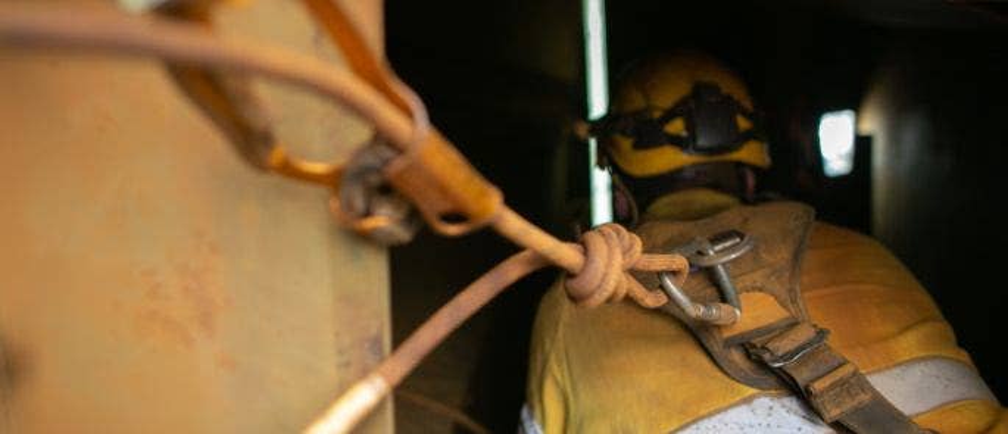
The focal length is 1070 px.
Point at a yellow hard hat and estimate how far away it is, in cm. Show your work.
Pixel: (680, 118)
Opposite edges: (593, 122), (754, 116)
Span in the image = √((754 − 593)² + (122 − 116)²) = 161 px
Real span ≈ 24.6 cm
Distance = focal length × real span ÷ span in the image = 1070 × 24.6 ÷ 161 = 163.5 cm
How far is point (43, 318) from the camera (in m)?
0.82
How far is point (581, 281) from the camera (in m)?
0.91
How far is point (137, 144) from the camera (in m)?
0.81
